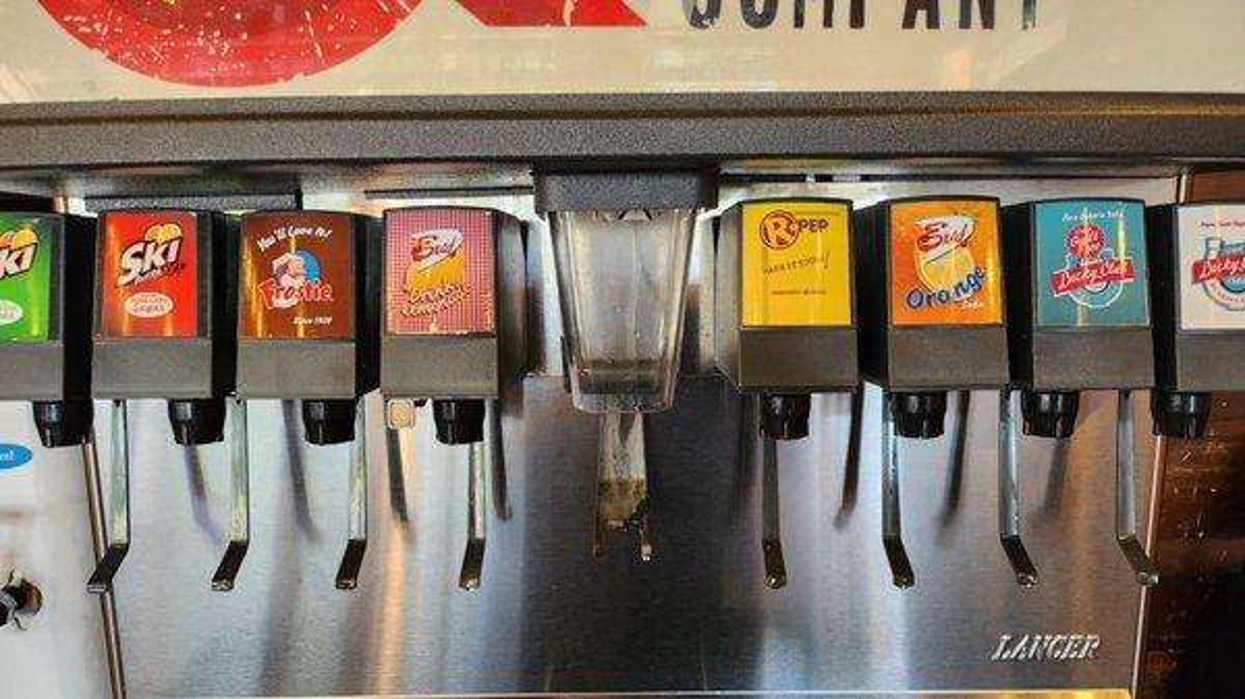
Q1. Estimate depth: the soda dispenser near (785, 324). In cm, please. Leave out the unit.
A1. 64

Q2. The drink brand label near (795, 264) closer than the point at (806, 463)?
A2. Yes.

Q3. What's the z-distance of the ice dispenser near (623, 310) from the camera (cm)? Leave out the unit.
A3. 70

